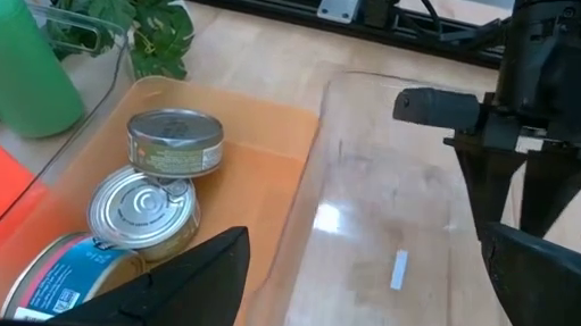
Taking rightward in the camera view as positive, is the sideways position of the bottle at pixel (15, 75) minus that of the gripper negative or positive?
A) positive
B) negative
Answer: B
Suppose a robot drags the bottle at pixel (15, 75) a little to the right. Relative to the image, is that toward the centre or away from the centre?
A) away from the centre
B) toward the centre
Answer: B
